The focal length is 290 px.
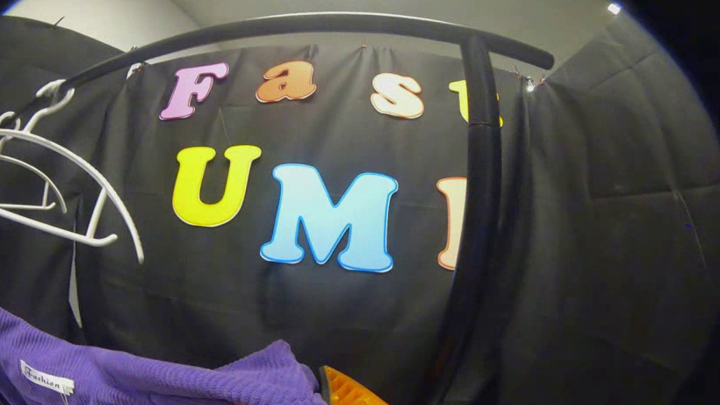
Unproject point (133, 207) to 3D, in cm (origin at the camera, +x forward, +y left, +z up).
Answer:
(77.3, 79.8, 1.0)

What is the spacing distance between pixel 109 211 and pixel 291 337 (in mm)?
848

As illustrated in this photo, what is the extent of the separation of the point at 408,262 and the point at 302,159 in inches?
17.81

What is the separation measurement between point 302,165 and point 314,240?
0.25m

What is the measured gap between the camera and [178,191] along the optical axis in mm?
793

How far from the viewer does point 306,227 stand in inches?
29.58

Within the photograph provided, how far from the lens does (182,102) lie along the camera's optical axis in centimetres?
92.5

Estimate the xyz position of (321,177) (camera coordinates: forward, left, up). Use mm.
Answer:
(803, 107, 84)

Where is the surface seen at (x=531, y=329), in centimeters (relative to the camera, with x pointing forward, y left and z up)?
(58.2, -48.1, -35.0)

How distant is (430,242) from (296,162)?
1.525ft

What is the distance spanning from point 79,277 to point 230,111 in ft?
3.17

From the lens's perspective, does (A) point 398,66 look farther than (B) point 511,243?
Yes

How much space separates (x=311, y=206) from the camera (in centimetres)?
77.2

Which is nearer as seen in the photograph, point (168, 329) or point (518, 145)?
point (168, 329)

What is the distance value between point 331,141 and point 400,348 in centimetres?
70.6

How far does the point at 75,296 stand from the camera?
0.62 metres

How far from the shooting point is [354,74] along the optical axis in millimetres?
944

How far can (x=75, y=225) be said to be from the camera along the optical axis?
737mm

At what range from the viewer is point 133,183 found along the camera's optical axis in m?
0.81

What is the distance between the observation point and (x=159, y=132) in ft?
2.88
